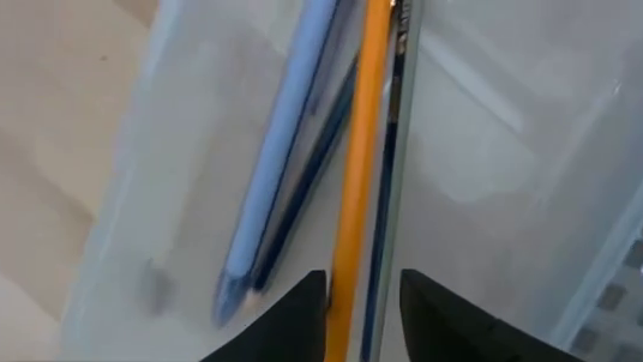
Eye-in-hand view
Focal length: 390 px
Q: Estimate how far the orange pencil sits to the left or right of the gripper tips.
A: left by 0.4 centimetres
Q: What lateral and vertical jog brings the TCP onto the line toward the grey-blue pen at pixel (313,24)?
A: left by 1.4 centimetres, then up by 7.0 centimetres
